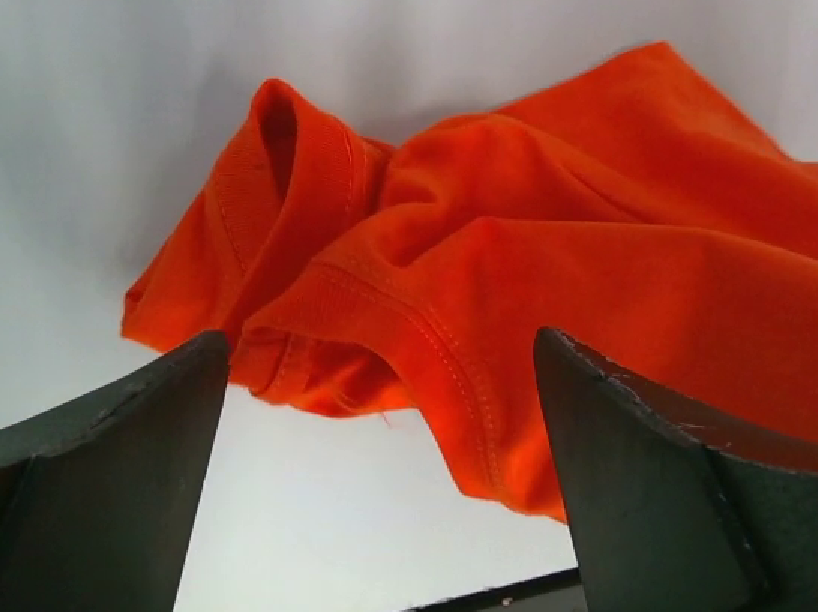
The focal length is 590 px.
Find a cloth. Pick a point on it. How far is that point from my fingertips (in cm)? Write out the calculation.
Where the fingertips would meet: pixel (379, 343), depth ≈ 14.9 cm
Cloth: pixel (616, 209), depth ≈ 20.3 cm
Ahead = object depth − fingertip depth = 20.3 − 14.9 = 5.4 cm
Right of the fingertips ≈ 8.2 cm
Down from the fingertips ≈ -4.0 cm
Distance = √(ahead² + right² + down²) = √(5.4² + 8.2² + (-4.0)²) = 10.6 cm
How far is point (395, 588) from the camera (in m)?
0.270
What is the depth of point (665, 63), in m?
0.226
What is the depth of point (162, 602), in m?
0.106
